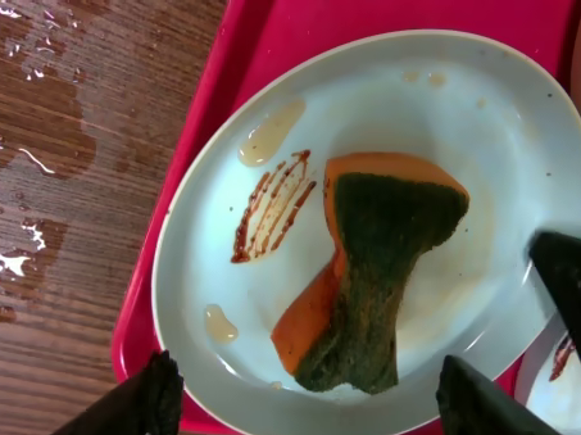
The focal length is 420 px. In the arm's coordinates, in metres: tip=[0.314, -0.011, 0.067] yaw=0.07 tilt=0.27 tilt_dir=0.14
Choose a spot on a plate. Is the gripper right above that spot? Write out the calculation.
Plate: at (439, 95)
Going straight down, the gripper lands at: (255, 235)
Gap right in the picture: about 0.071 m
Gap up in the picture: about 0.052 m
Picture right, in the arm's axes = (cos(yaw), sin(yaw)) = (cos(0.07), sin(0.07)) = (0.998, 0.070)
Picture up, in the arm's axes = (-sin(yaw), cos(yaw)) = (-0.070, 0.998)
Move = gap right * picture right + gap up * picture up = 0.071 * (0.998, 0.070) + 0.052 * (-0.070, 0.998) = (0.067, 0.057) m
New position = tip + move = (0.314, -0.011) + (0.067, 0.057) = (0.381, 0.046) m
Distance to move = sqrt(0.067^2 + 0.057^2) = 0.088 m
Lined up (within 0.02 m)? 0.088 >= 0.02, so no
